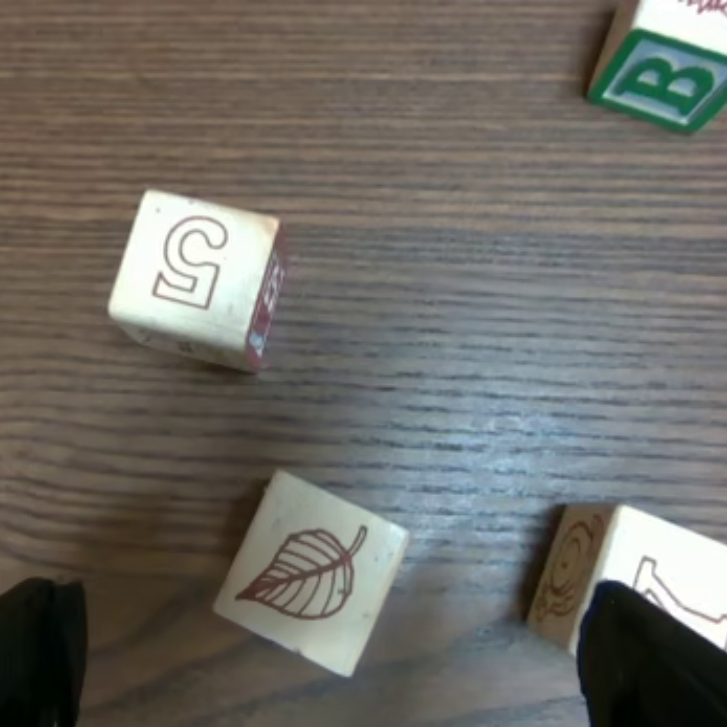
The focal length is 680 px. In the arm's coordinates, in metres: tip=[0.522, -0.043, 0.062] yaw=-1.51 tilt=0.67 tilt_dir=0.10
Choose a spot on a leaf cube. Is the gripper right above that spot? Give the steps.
Leaf cube: pixel (311, 570)
Where the gripper would land: (310, 593)
Error right in the image: about -0.001 m
Error up in the image: about 0.004 m
Image right, in the arm's axes = (cos(yaw), sin(yaw)) = (cos(-1.51), sin(-1.51)) = (0.061, -0.998)
Image up, in the arm's axes = (-sin(yaw), cos(yaw)) = (0.998, 0.061)
Move = error right * image right + error up * image up = -0.001 * (0.061, -0.998) + 0.004 * (0.998, 0.061) = (0.004, 0.001) m
New position = tip + move = (0.522, -0.043) + (0.004, 0.001) = (0.526, -0.042) m
Length of the move = sqrt(0.004^2 + 0.001^2) = 0.004 m
Lined up (within 0.02 m)? 0.004 < 0.02, so yes
